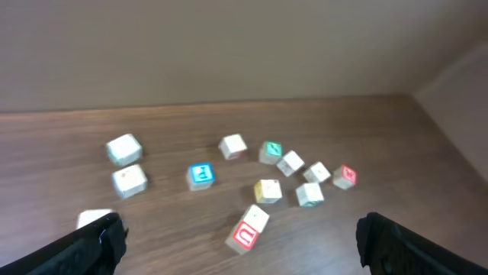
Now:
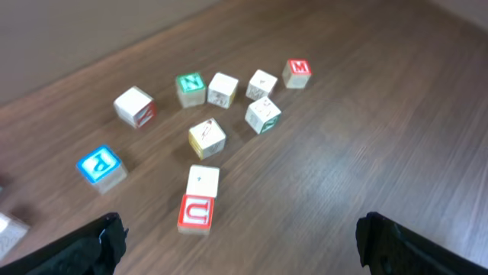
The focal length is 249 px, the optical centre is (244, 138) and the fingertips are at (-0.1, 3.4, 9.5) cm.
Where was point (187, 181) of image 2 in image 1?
[244, 212]
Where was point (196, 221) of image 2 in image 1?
[243, 241]
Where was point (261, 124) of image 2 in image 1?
[305, 200]
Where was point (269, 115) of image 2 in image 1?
[314, 198]
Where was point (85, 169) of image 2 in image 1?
[193, 172]
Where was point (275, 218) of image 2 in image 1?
[288, 270]
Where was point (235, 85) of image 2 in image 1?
[300, 165]
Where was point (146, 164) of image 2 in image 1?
[222, 186]
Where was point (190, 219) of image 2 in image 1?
[239, 238]
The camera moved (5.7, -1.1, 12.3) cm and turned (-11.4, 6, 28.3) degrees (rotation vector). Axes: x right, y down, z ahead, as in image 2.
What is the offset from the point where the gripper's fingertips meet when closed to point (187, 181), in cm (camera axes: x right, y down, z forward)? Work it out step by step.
In image 1: (244, 212)
Lens distortion: small
With the camera's turn undone = (244, 212) rotated by (11.4, -6, -28.3) degrees = (241, 160)
Disparity in x = 241 - 187 = 54 px
Pixels from centre = 241 - 244 = -3 px
Depth = (focal length * move right - pixels from centre * move ahead) / disparity = (249 * 5.7 - (-3) * 12.3) / 54 = (1419.3 - (-36.9)) / 54 = 1456.2 / 54 = 27.0 cm
Right of the camera = (x - centre x) * depth / focal length = (187 - 244) * 27.0 / 249 = -6.2 cm
Down from the camera = (y - centre y) * depth / focal length = (181 - 138) * 27.0 / 249 = 4.7 cm
From the fingertips = (right, down, depth) - fingertips = (-6.2, 4.7, 27.0) - (-0.1, 3.4, 9.5) = (-6.1, 1.3, 17.5) cm
Would closing now pinch that exact spot? no
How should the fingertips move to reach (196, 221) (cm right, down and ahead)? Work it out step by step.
In image 1: (243, 241)
Lens distortion: small
With the camera's turn undone = (243, 241) rotated by (11.4, -6, -28.3) degrees = (253, 183)
Disparity in x = 253 - 196 = 57 px
Pixels from centre = 253 - 244 = 9 px
Depth = (focal length * move right - pixels from centre * move ahead) / disparity = (249 * 5.7 - 9 * 12.3) / 57 = (1419.3 - 110.7) / 57 = 1308.6 / 57 = 23.0 cm
Right of the camera = (x - centre x) * depth / focal length = (196 - 244) * 23.0 / 249 = -4.4 cm
Down from the camera = (y - centre y) * depth / focal length = (221 - 138) * 23.0 / 249 = 7.7 cm
From the fingertips = (right, down, depth) - fingertips = (-4.4, 7.7, 23.0) - (-0.1, 3.4, 9.5) = (-4.3, 4.3, 13.5) cm
Would closing now pinch that exact spot? no
